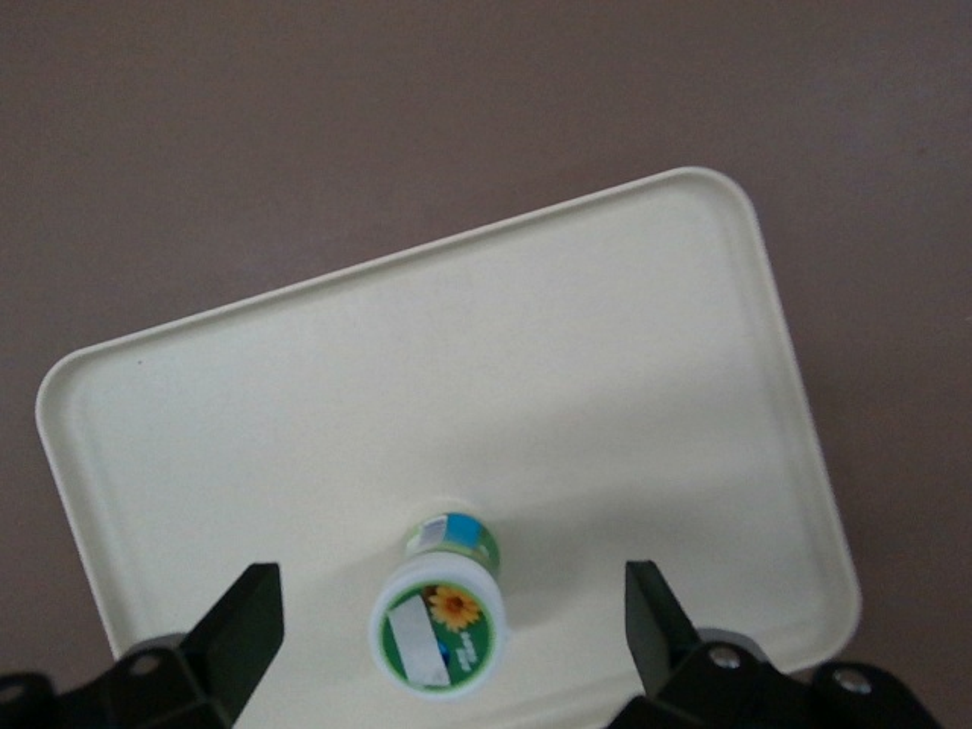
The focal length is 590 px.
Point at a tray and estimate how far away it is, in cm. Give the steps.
Position in the image: (609, 380)
Edges: (97, 603), (807, 400)
Apparent size = sqrt((807 - 97)^2 + (603 - 400)^2) = 738 px
True size ≈ 38.9 cm
Distance from the camera = focal length * true size / apparent size = 590 * 38.9 / 738 = 31.1 cm
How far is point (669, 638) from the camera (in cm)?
10.5
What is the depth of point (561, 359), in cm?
31.0
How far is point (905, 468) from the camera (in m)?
0.313
